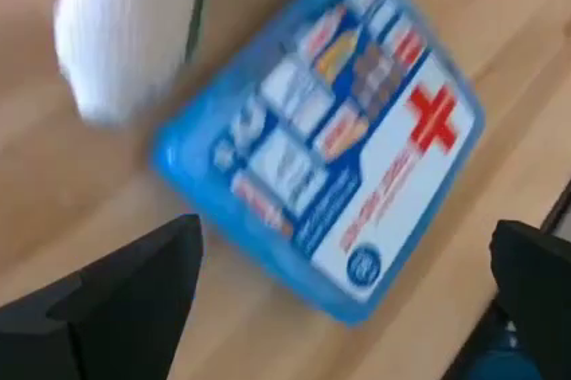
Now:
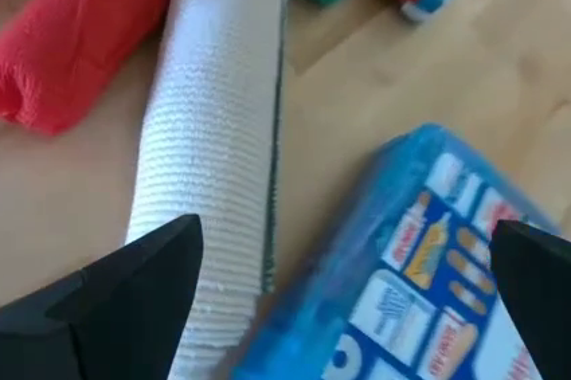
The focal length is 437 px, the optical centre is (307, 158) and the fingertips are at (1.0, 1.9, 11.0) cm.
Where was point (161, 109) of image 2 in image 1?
out of view
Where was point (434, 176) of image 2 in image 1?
out of view
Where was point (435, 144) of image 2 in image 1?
out of view
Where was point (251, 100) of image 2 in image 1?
out of view
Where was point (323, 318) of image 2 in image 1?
[240, 80]
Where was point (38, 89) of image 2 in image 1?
out of view
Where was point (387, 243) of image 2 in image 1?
[304, 35]
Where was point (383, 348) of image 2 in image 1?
[286, 117]
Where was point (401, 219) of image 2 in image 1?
[318, 19]
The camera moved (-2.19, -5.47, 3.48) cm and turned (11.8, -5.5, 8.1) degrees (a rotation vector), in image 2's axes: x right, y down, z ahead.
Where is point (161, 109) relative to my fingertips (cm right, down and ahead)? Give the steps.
Match in image 1: out of view, so can't triangulate
Estimated depth ≈ 16.9 cm
Right of the camera = (x − centre x) × depth / focal length = (161 − 307) × 16.9 / 437 = -5.6 cm
Down from the camera = (y − centre y) × depth / focal length = (109 − 158) × 16.9 / 437 = -1.9 cm
From the fingertips = (right, down, depth) − fingertips = (-5.6, -1.9, 16.9) − (1.0, 1.9, 11.0) = (-6.6, -3.8, 5.9) cm
Between the fingers? no
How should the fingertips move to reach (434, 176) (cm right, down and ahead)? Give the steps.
Match in image 1: out of view, so can't triangulate
Estimated depth ≈ 21.7 cm
Right of the camera = (x − centre x) × depth / focal length = (434 − 307) × 21.7 / 437 = 6.3 cm
Down from the camera = (y − centre y) × depth / focal length = (176 − 158) × 21.7 / 437 = 0.9 cm
From the fingertips = (right, down, depth) − fingertips = (6.3, 0.9, 21.7) − (1.0, 1.9, 11.0) = (5.3, -1.0, 10.7) cm
Between the fingers? no
